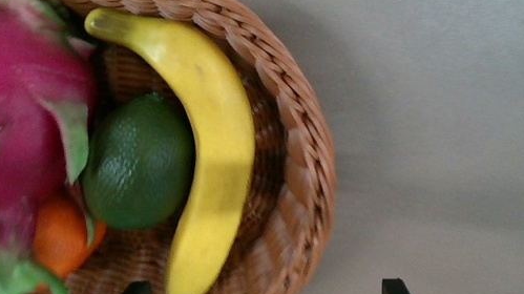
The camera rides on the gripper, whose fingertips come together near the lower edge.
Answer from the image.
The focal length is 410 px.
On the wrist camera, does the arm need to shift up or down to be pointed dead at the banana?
Up

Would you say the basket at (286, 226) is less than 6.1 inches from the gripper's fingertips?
Yes

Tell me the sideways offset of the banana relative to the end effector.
Left 1.9 inches

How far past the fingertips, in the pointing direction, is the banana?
2.4 inches

